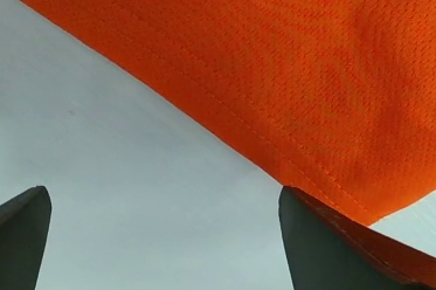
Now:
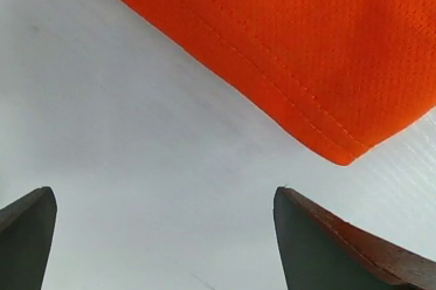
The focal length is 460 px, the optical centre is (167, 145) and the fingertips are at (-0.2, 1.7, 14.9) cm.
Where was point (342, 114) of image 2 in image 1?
[360, 194]
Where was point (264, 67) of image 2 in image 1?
[290, 153]
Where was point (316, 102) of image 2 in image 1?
[336, 183]
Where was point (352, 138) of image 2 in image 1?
[367, 212]
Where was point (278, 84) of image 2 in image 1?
[302, 168]
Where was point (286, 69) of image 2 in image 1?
[311, 156]
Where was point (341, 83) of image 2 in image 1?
[360, 170]
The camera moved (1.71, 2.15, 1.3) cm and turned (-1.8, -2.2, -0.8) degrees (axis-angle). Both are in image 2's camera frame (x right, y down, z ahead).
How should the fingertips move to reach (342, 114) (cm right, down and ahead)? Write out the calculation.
In image 1: (360, 194)
Lens distortion: small
Without the rotation = (360, 194) rotated by (1.8, 2.2, 0.8) degrees = (380, 183)
Parallax in y = 183 - 114 = 69 px
Pixels from centre = 183 - 145 = 38 px
Depth = (focal length × move down - pixels from centre × move ahead) / parallax = (460 × 2.15 - 38 × 1.3) / 69 = (989 - 49.4) / 69 = 939.6 / 69 = 13.6 cm
Right of the camera = (x - centre x) × depth / focal length = (342 - 167) × 13.6 / 460 = 5.2 cm
Down from the camera = (y - centre y) × depth / focal length = (114 - 145) × 13.6 / 460 = -0.9 cm
From the fingertips = (right, down, depth) - fingertips = (5.2, -0.9, 13.6) - (-0.2, 1.7, 14.9) = (5.4, -2.6, -1.3) cm
Would the fingertips close on that exact spot? no
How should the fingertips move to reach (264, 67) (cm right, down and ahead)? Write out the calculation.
In image 1: (290, 153)
Lens distortion: small
Without the rotation = (290, 153) rotated by (1.8, 2.2, 0.8) degrees = (309, 140)
Parallax in y = 140 - 67 = 73 px
Pixels from centre = 140 - 145 = -5 px
Depth = (focal length × move down - pixels from centre × move ahead) / parallax = (460 × 2.15 - (-5) × 1.3) / 73 = (989 - (-6.5)) / 73 = 995.5 / 73 = 13.6 cm
Right of the camera = (x - centre x) × depth / focal length = (264 - 167) × 13.6 / 460 = 2.9 cm
Down from the camera = (y - centre y) × depth / focal length = (67 - 145) × 13.6 / 460 = -2.3 cm
From the fingertips = (right, down, depth) - fingertips = (2.9, -2.3, 13.6) - (-0.2, 1.7, 14.9) = (3.1, -4.0, -1.3) cm
Would the fingertips close on that exact spot? no
